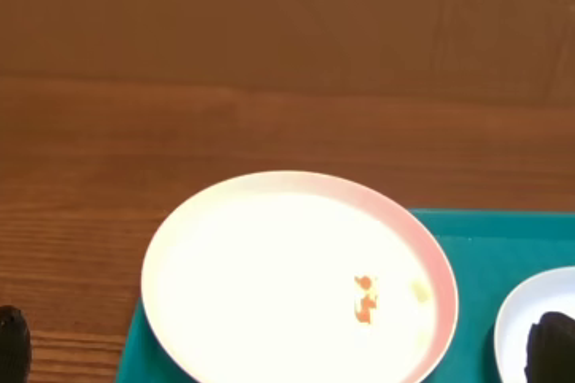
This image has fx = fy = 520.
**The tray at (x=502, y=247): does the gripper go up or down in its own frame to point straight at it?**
In the gripper's own frame, pointing straight at the tray at (x=502, y=247) requires the gripper to move down.

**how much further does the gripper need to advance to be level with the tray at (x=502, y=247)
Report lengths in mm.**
243 millimeters in the pointing direction.

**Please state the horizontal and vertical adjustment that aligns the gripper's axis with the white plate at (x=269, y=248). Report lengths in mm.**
You'd move 7 millimeters to the left and 140 millimeters down.

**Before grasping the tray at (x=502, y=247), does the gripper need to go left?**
no

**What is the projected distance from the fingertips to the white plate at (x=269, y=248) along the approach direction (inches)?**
8.5 inches or so.

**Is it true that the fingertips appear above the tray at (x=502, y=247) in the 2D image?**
No.

